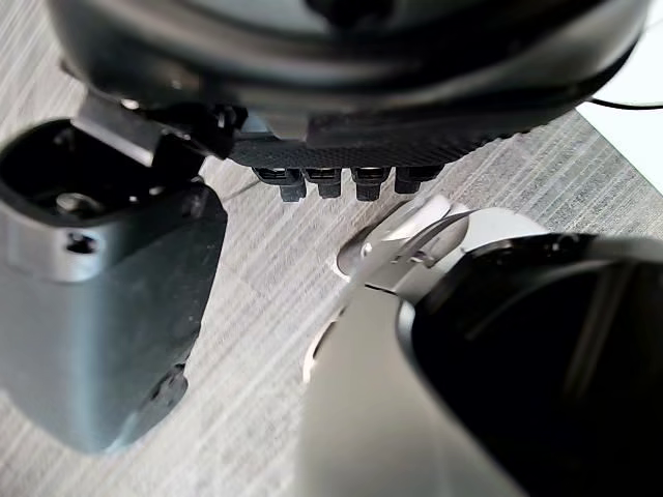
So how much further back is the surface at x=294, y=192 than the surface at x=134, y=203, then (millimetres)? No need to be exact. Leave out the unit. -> 82
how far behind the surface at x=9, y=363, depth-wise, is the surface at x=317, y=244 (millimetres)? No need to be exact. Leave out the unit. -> 555
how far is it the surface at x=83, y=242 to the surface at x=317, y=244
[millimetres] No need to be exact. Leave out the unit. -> 577
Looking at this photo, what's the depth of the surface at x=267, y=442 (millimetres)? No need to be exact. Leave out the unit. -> 722
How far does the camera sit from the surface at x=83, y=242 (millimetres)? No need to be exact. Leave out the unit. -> 48
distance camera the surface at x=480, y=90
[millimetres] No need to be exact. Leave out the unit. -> 47
